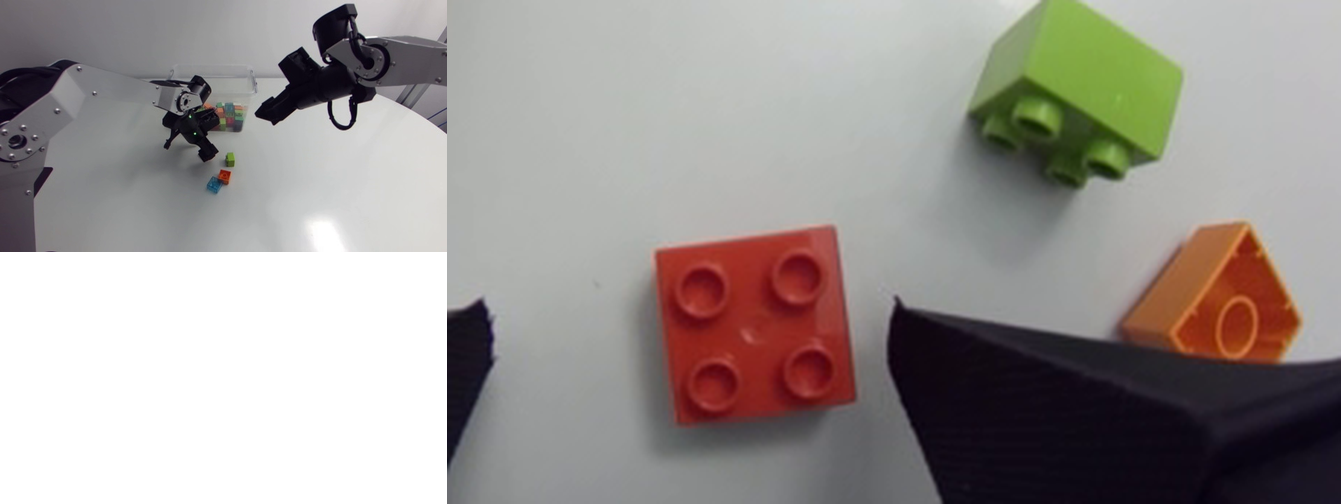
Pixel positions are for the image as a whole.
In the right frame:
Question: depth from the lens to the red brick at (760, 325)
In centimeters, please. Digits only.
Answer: 11.0

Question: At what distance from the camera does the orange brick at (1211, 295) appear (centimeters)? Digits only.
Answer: 13.6

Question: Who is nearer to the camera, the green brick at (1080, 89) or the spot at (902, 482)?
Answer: green brick at (1080, 89)

